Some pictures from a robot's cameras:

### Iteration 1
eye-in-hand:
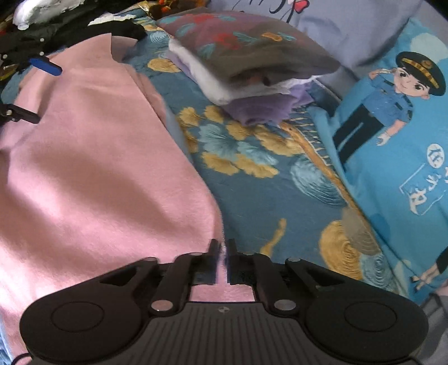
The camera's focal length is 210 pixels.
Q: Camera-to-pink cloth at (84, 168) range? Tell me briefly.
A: 6.0 inches from the camera.
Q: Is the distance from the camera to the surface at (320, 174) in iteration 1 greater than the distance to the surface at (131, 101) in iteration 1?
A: Yes.

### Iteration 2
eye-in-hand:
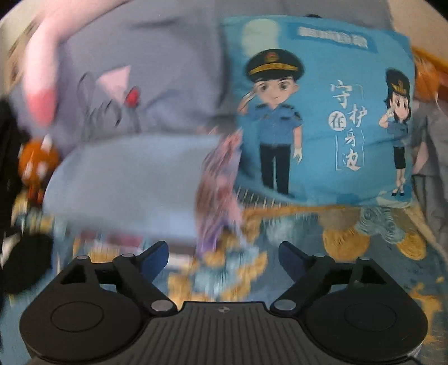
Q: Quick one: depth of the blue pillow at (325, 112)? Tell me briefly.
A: Somewhere near 11.1 inches.
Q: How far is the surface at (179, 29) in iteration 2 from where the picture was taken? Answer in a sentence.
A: It's about 12.9 inches away.
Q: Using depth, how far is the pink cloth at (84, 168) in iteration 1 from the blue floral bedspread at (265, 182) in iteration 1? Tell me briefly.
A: ~7.7 inches
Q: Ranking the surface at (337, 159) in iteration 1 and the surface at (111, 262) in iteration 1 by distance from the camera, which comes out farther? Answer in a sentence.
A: The surface at (337, 159) in iteration 1 is more distant.
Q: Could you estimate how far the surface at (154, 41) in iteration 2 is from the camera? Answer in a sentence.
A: It's roughly 13.7 inches from the lens.
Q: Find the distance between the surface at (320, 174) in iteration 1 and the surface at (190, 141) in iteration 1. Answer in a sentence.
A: My estimate is 7.1 inches.
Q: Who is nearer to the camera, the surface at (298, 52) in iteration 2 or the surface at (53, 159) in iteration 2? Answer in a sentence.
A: The surface at (298, 52) in iteration 2 is nearer the lens.
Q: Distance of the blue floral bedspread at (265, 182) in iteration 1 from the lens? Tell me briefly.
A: Around 9.6 inches.
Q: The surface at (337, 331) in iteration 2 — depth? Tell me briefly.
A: About 1.6 inches from the camera.
